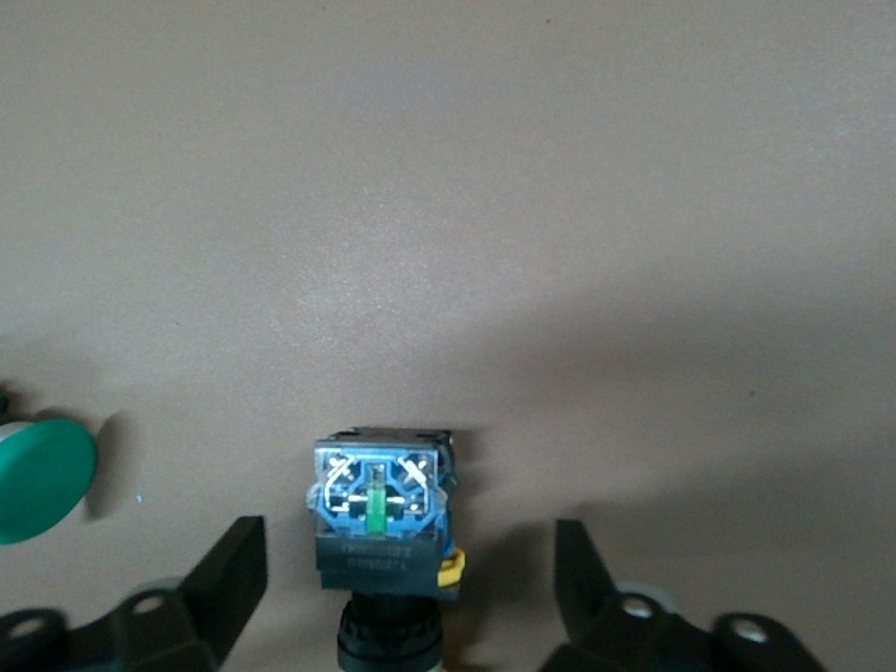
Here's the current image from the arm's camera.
The gripper is, relative to the yellow button at (451, 569) in this image, on the left.
Relative to the yellow button at (451, 569), the green button at (35, 485) is, in the camera's directions, 12.5 cm left, 1.7 cm up and 1.9 cm forward.
